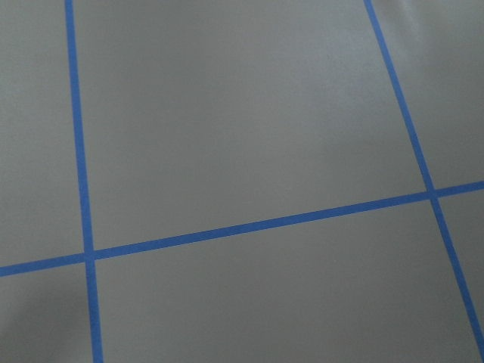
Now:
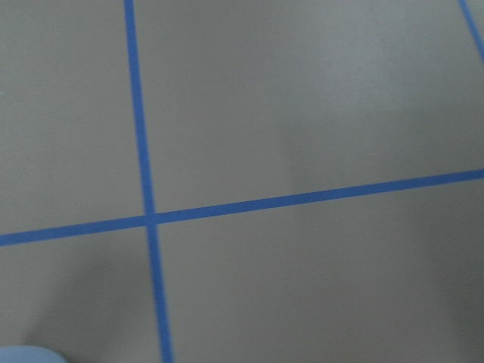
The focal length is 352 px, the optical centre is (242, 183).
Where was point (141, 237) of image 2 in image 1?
[80, 272]
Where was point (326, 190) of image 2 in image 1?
[247, 225]
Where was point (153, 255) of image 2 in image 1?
[90, 288]
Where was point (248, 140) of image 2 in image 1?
[178, 181]
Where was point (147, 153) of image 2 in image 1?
[87, 196]
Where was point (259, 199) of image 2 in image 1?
[187, 235]
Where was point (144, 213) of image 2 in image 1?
[83, 251]
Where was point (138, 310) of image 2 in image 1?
[76, 337]
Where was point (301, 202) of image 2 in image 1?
[224, 236]
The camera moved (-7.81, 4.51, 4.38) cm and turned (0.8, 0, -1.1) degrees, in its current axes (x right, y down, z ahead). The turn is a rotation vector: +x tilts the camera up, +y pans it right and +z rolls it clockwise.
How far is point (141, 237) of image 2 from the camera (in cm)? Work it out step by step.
Match in image 1: (80, 272)
Lens distortion: small
Corrected for the turn = (80, 272) rotated by (-0.8, 0, 1.1) degrees = (78, 274)
Disparity in x = 78 - 141 = -63 px
Pixels from centre = 78 - 242 = -164 px
Depth = (focal length * move right - pixels from centre * move ahead) / disparity = (352 * (-7.81) - (-164) * 4.38) / (-63) = (-2749.12 - (-718.32)) / (-63) = -2030.8 / (-63) = 32.2 cm
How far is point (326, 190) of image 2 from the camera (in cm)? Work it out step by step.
Match in image 1: (247, 225)
Lens distortion: small
Corrected for the turn = (247, 225) rotated by (-0.8, 0, 1.1) degrees = (246, 230)
Disparity in x = 246 - 326 = -80 px
Pixels from centre = 246 - 242 = 4 px
Depth = (focal length * move right - pixels from centre * move ahead) / disparity = (352 * (-7.81) - 4 * 4.38) / (-80) = (-2749.12 - 17.52) / (-80) = -2766.64 / (-80) = 34.6 cm
